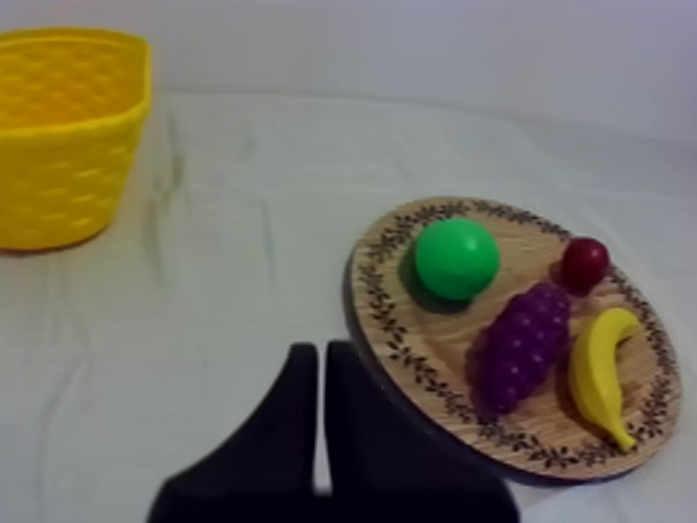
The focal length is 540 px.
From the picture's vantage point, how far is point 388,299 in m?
0.42

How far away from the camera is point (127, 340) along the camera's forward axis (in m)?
0.34

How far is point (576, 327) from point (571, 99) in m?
0.56

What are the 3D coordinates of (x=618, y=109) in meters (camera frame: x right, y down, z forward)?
(0.519, -0.289, 0.908)

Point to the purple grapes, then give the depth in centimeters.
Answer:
(521, 341), 35.6 centimeters

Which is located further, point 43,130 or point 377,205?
point 377,205

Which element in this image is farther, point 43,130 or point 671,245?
point 671,245

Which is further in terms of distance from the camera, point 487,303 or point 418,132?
point 418,132

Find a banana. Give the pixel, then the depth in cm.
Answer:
[603, 372], 37.3 cm

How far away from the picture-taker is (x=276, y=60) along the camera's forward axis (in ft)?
2.20

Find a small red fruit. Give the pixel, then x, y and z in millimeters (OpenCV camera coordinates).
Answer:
[585,262], at (227, 0, 481)

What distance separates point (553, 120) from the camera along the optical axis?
884mm

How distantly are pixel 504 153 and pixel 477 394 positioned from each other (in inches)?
17.68

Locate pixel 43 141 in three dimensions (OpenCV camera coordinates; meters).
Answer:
(-0.201, -0.081, 0.310)

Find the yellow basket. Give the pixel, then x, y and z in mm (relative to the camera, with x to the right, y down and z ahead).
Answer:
(35,137), at (-205, -83, 304)

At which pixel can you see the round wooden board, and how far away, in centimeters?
[404, 341], 39.4 centimeters

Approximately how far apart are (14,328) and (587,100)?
0.93 m

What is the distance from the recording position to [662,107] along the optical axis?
939 millimetres

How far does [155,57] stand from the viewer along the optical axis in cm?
61.4

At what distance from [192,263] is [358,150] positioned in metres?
0.28

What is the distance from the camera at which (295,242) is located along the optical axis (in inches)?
18.45

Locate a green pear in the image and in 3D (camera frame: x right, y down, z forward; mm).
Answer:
[458, 258], at (85, -3, 414)

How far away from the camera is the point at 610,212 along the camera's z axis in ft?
2.19
